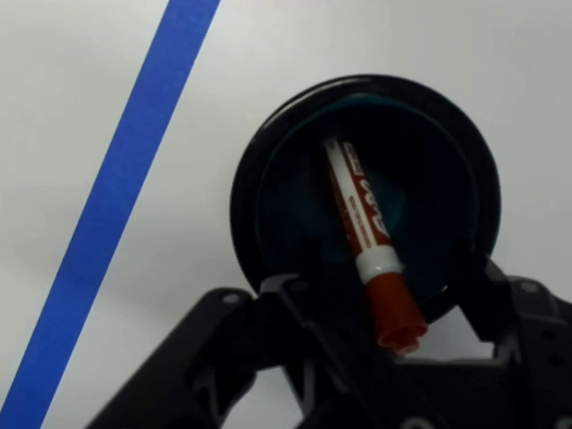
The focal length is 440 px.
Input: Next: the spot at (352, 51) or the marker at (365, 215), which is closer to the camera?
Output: the marker at (365, 215)
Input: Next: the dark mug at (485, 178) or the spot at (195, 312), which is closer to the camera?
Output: the spot at (195, 312)
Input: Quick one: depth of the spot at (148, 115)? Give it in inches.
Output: approximately 9 in
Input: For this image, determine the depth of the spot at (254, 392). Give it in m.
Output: approximately 0.27 m
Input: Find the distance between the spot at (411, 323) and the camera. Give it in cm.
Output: approximately 15 cm
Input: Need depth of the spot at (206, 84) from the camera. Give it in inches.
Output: approximately 9 in
